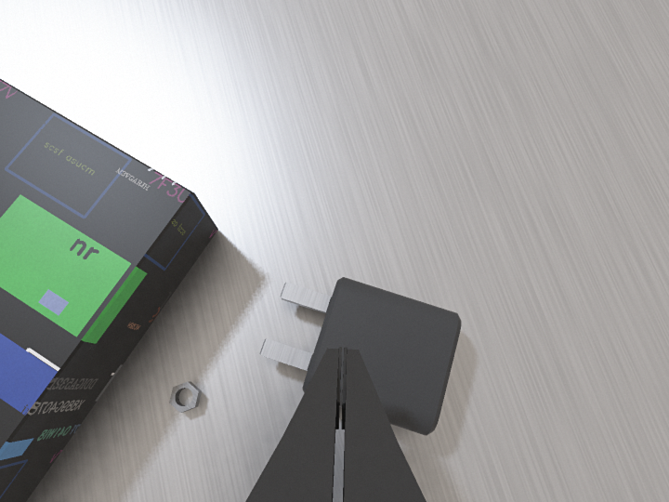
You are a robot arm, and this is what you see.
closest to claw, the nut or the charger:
charger
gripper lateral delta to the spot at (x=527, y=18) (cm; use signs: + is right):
8.5
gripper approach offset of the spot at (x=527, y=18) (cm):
15.6
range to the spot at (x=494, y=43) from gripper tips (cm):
17.5
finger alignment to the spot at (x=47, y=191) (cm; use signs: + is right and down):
[-9.8, -3.3]
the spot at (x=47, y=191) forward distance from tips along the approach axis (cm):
4.0
